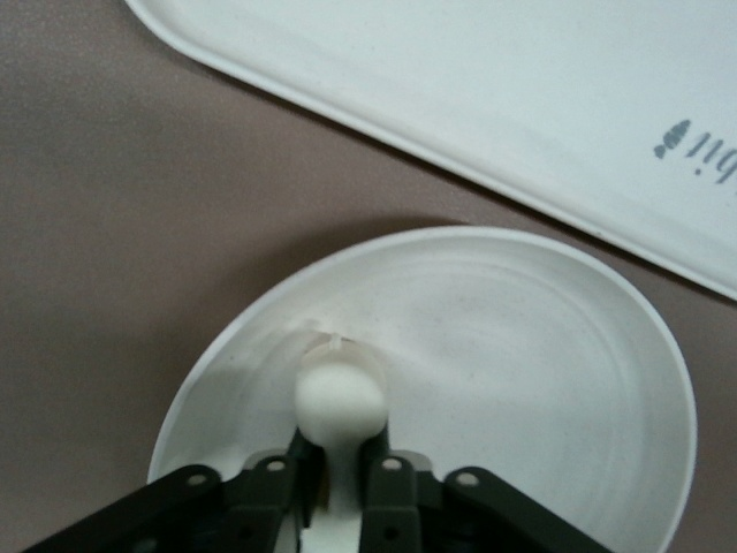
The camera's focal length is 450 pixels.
How far away from the viewer does the spot at pixel (104, 57) sit, in inches? A rough figure will do. -> Estimated at 5 in.
Where in the image do you see a plate, and how far from the camera (in inches)? -> (541, 346), 7 in
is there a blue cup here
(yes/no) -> No.
